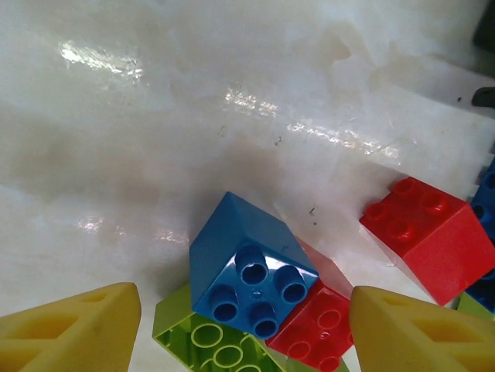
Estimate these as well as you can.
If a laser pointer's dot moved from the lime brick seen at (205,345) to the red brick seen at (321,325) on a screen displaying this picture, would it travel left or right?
Right.
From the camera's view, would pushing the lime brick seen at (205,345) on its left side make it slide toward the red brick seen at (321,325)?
Yes.
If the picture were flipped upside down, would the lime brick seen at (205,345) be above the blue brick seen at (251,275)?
Yes.
